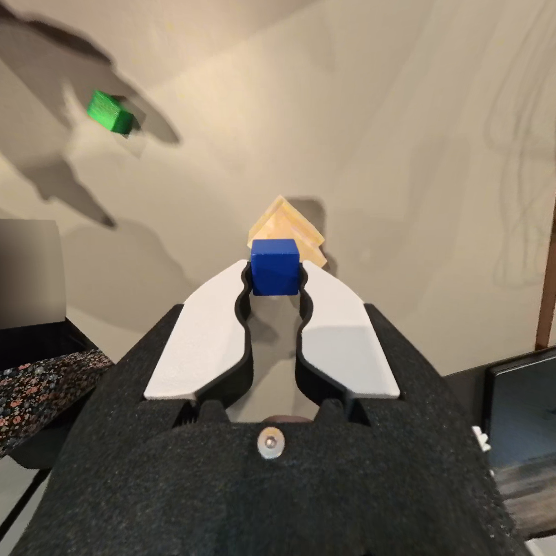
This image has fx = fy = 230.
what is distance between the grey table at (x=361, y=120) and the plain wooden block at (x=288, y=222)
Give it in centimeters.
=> 11.9 cm or so.
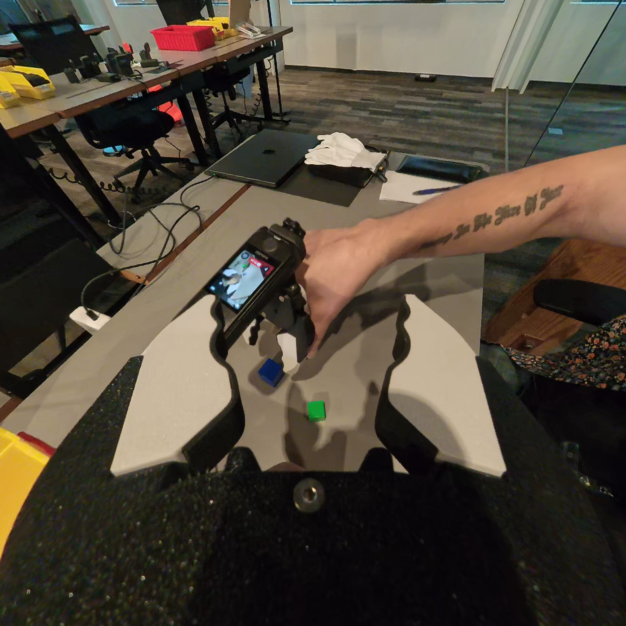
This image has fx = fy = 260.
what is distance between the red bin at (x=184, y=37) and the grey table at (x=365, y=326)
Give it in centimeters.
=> 280.5 cm or so.
